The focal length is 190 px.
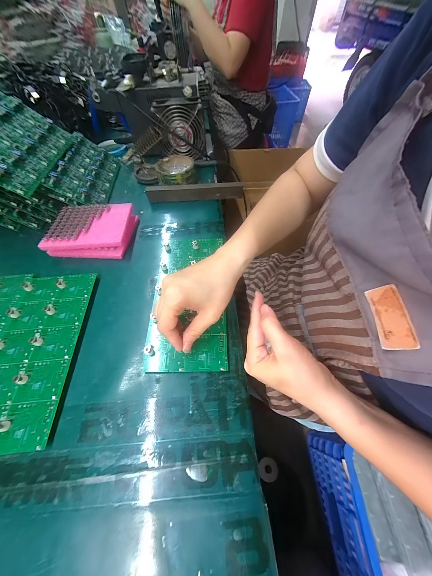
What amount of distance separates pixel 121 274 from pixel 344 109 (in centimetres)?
37.8

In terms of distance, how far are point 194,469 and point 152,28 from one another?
5.696ft

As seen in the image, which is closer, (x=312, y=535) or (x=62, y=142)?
(x=62, y=142)

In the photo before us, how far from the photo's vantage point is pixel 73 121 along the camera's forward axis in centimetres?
51.3

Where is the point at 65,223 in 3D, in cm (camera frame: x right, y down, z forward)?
(-27.5, -11.8, 34.5)

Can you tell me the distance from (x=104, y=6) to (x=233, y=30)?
1671 mm

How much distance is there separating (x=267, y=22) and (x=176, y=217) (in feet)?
3.301

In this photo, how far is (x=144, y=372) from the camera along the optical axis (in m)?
0.240

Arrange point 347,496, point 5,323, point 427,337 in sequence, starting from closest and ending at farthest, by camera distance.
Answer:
point 427,337 < point 5,323 < point 347,496

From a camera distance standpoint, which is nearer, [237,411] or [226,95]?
[237,411]

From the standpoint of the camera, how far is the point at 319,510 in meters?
0.663

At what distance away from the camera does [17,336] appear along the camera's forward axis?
258mm

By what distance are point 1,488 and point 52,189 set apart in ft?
1.425

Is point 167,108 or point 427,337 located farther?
point 167,108

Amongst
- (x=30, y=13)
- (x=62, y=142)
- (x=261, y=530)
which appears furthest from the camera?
(x=30, y=13)

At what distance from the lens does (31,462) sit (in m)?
0.196

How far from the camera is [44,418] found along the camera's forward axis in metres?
0.210

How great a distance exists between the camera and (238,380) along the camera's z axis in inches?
9.19

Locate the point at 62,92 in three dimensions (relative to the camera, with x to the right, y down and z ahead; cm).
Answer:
(-38.8, -49.3, 47.6)

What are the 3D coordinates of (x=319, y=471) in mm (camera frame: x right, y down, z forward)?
(367, 652, 668)

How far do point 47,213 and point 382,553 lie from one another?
1.189m

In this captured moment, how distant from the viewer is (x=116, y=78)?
2.073 feet

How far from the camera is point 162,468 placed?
190mm
